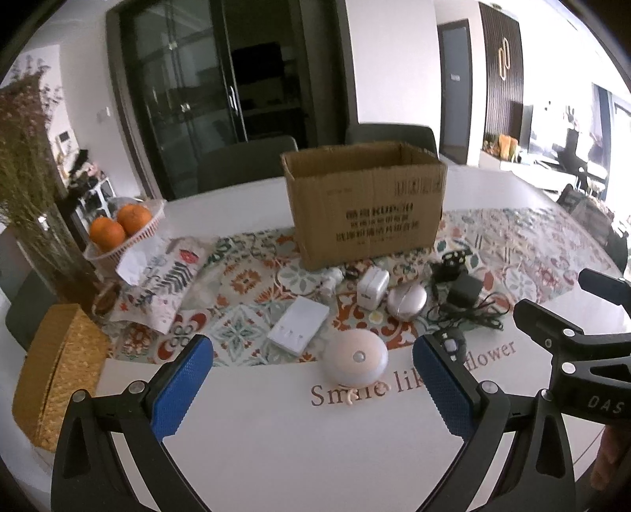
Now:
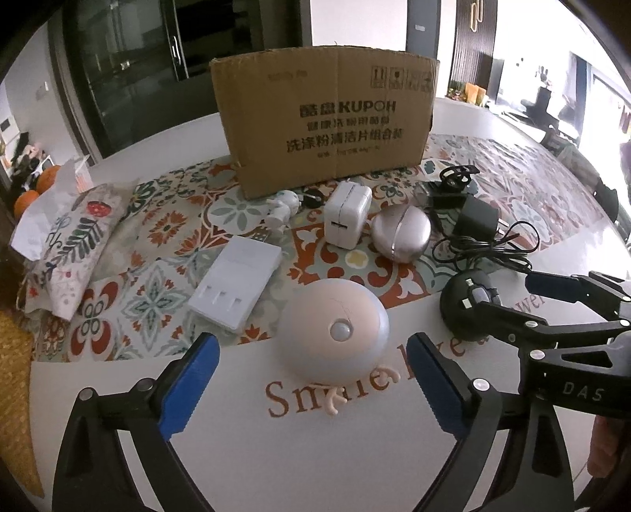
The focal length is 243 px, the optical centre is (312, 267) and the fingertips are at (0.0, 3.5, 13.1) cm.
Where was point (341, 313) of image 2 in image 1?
[360, 347]
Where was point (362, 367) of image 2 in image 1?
[369, 379]
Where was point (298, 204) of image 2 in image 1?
[342, 277]
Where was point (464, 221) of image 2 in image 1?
[452, 293]
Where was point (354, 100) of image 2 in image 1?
[383, 206]
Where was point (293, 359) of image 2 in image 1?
[329, 372]
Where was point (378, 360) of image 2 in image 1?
[379, 377]
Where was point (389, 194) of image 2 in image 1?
[405, 271]
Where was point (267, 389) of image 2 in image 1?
[312, 389]
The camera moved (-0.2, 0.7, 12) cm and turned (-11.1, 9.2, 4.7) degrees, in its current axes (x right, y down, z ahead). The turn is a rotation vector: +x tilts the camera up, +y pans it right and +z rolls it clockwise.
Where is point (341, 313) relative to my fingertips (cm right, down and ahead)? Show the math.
In image 1: (360, 347)
Lens distortion: too large to triangulate
Depth ≈ 13.7 cm
Right of the camera = (x − centre x) × depth ÷ focal length = (341 − 312) × 13.7 ÷ 243 = 1.6 cm
Down from the camera = (y − centre y) × depth ÷ focal length = (313 − 267) × 13.7 ÷ 243 = 2.6 cm
Offset = (right, down, depth) − fingertips = (1.6, 2.6, 13.7) − (0.0, 3.5, 13.1) = (1.6, -0.9, 0.6) cm
Between the fingers? maybe
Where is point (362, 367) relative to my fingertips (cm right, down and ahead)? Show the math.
In image 1: (369, 379)
Lens distortion: too large to triangulate
Depth ≈ 12.9 cm
Right of the camera ≈ 2.9 cm
Down from the camera ≈ 5.7 cm
Offset = (right, down, depth) − fingertips = (2.9, 5.7, 12.9) − (0.0, 3.5, 13.1) = (2.9, 2.2, -0.2) cm
Between the fingers? no
